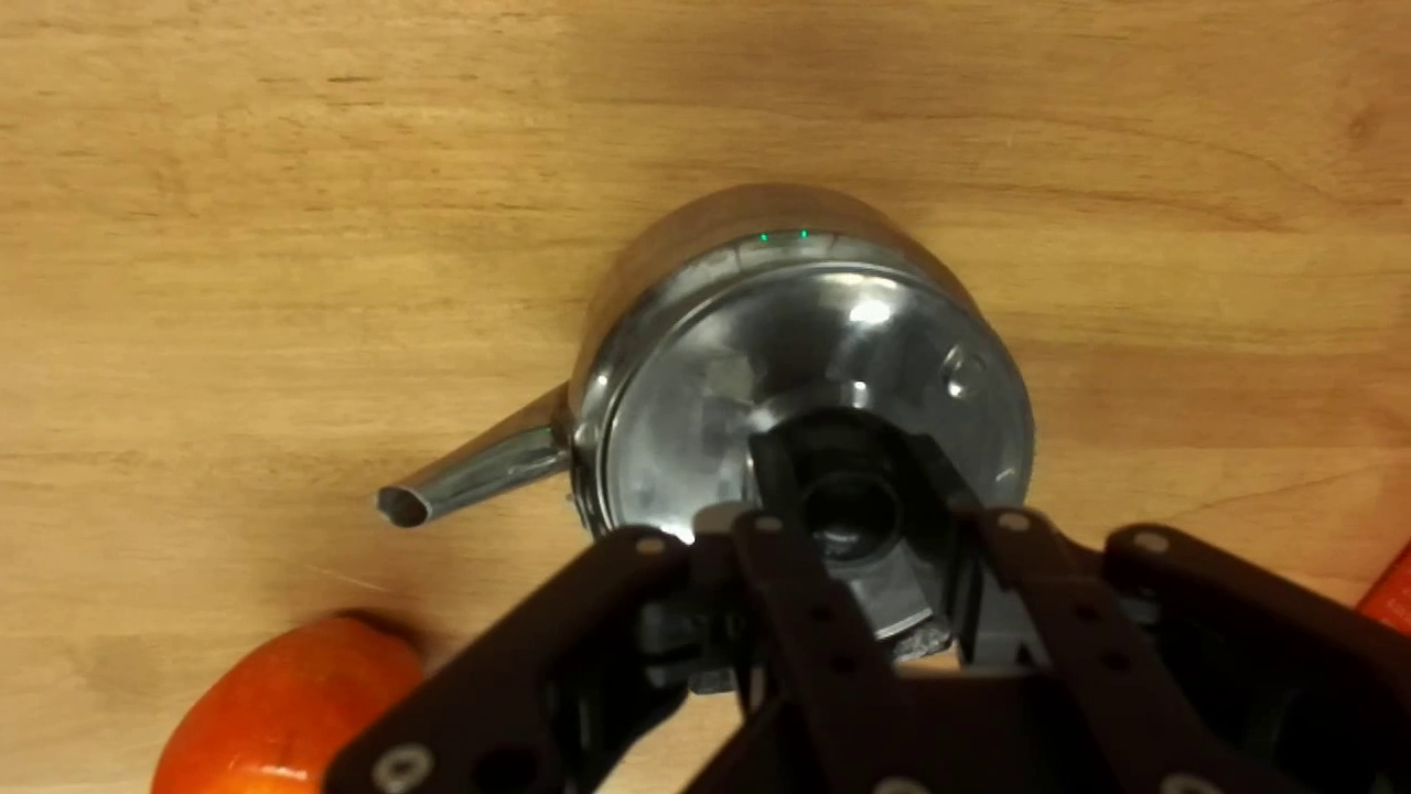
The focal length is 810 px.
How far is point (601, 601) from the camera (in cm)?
10.5
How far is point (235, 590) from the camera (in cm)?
29.0
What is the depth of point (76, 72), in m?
0.21
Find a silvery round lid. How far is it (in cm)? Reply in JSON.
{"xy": [825, 332], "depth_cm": 16.2}
